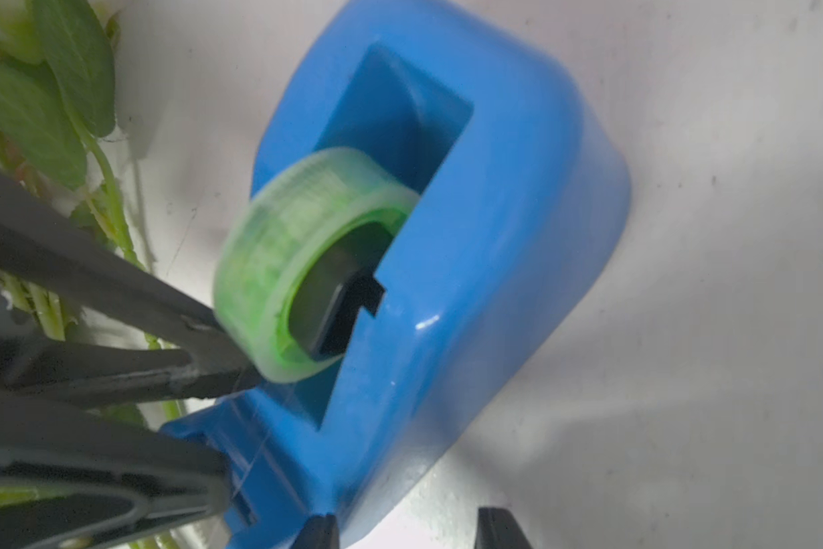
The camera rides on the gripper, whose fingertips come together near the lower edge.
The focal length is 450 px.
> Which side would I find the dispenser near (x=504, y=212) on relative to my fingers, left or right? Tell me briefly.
Pretty sure it's right.
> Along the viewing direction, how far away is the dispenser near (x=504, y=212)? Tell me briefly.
The depth is 67 millimeters.
